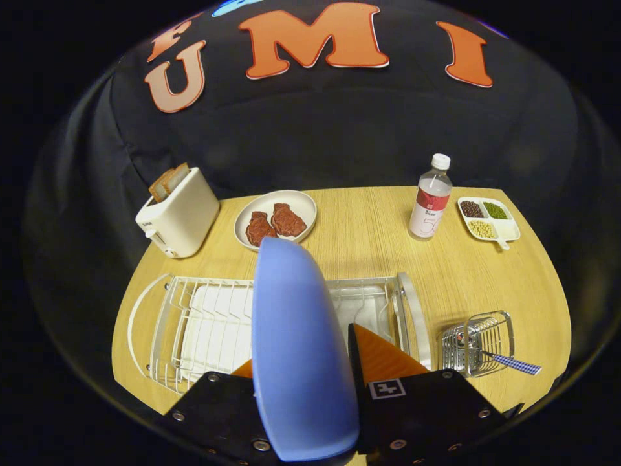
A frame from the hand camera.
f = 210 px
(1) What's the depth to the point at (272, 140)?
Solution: about 516 mm
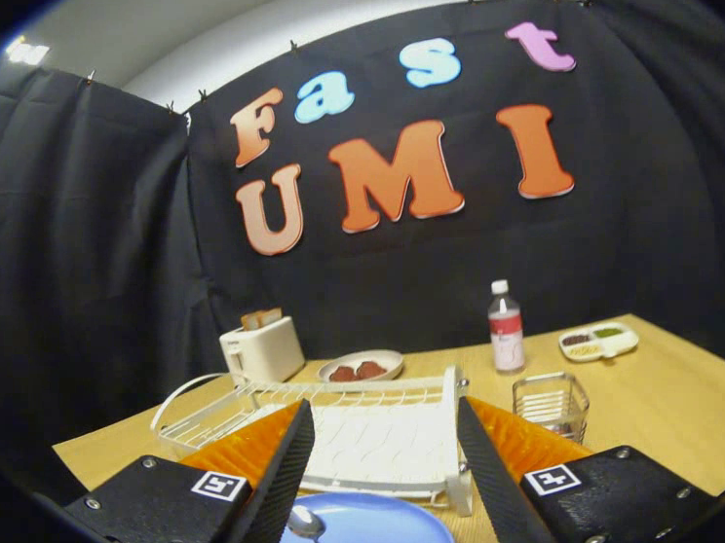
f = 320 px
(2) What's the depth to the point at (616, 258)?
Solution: about 621 mm
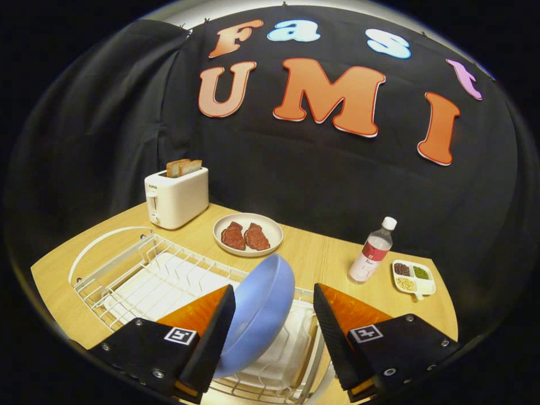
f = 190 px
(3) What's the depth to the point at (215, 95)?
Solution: about 595 mm
